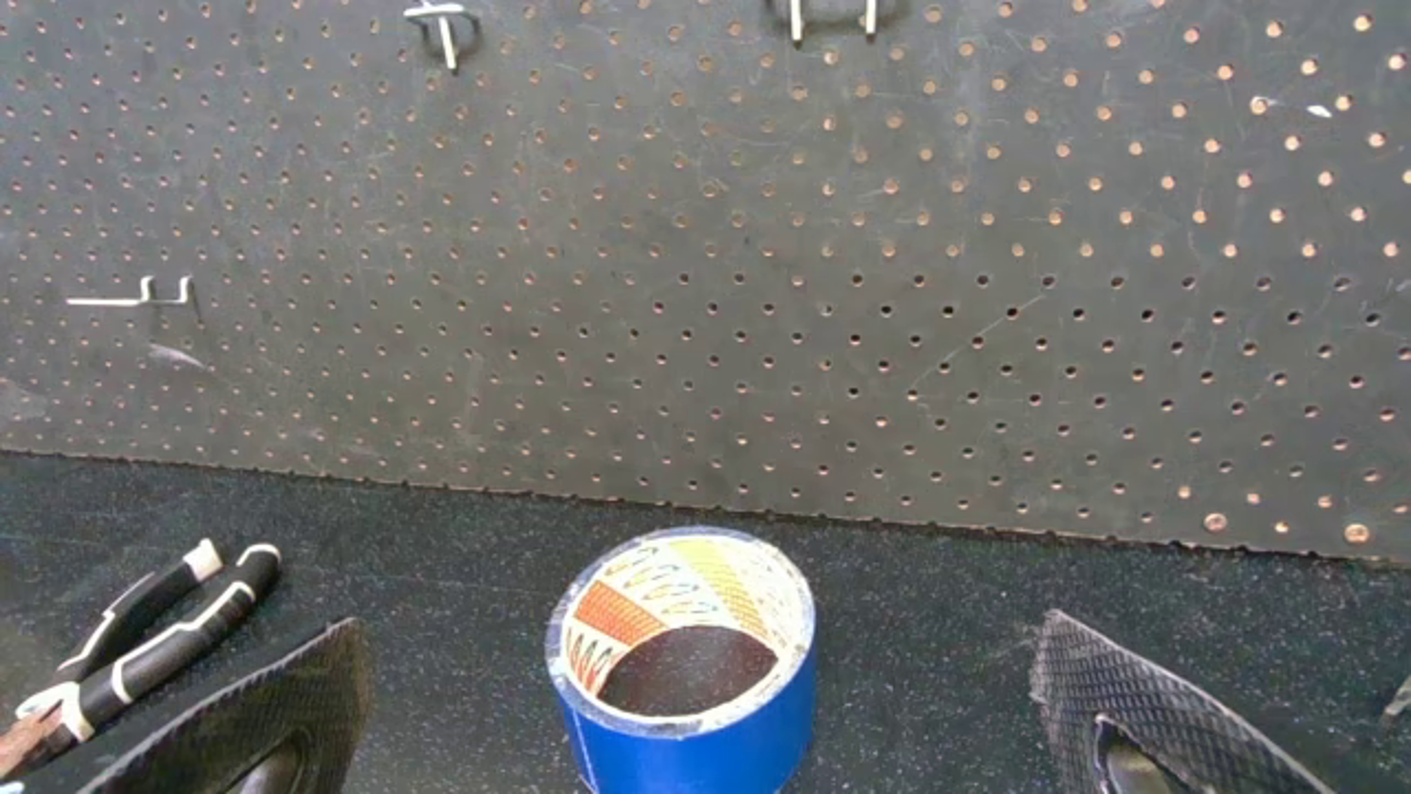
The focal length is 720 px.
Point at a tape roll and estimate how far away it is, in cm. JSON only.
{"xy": [688, 576], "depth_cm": 28.0}
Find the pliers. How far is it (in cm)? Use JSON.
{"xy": [115, 669], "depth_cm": 28.5}
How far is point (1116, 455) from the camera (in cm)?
30.5
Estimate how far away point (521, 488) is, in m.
0.390
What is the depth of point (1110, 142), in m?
0.266
